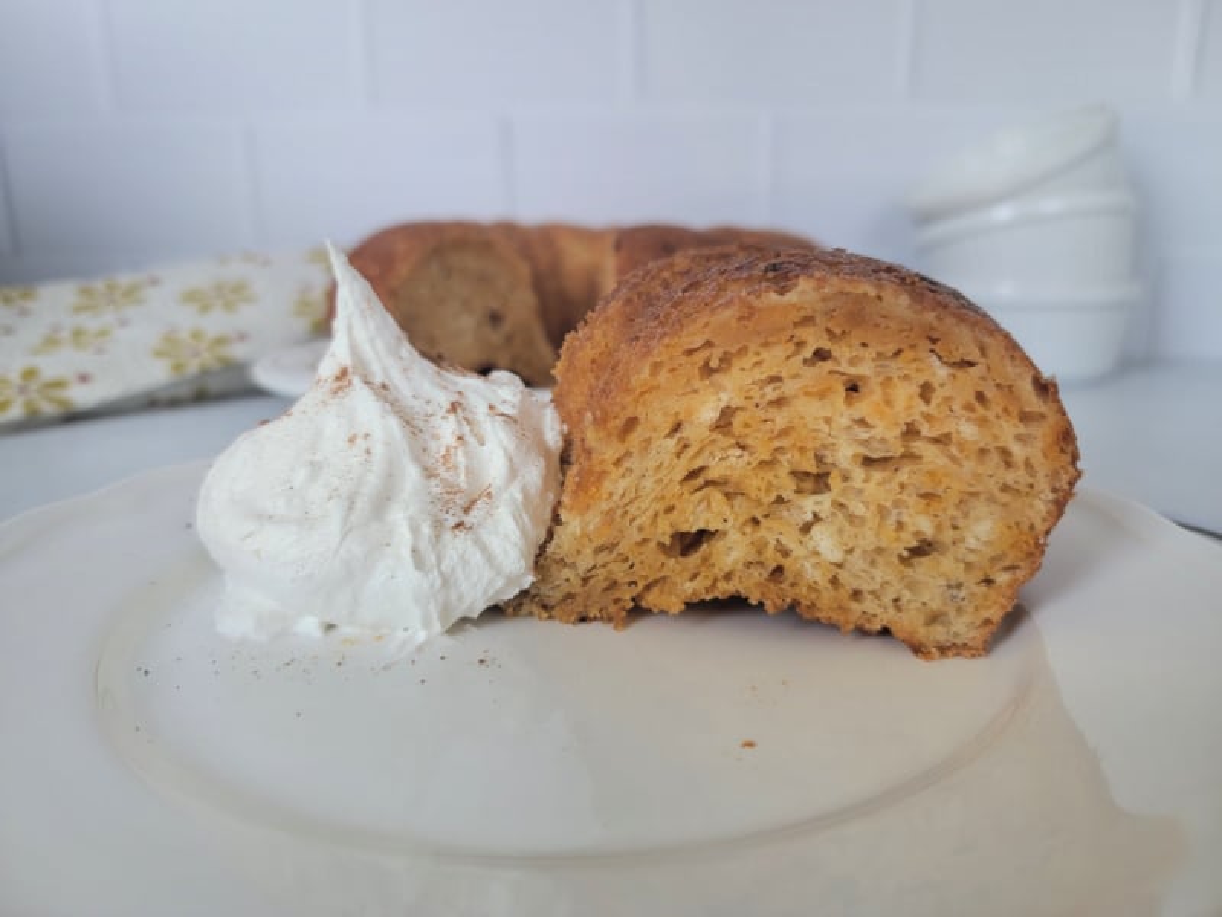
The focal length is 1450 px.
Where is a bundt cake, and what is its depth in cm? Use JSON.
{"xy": [799, 450], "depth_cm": 25.7}
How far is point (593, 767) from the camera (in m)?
0.232
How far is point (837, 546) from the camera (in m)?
0.260
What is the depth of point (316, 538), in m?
0.258
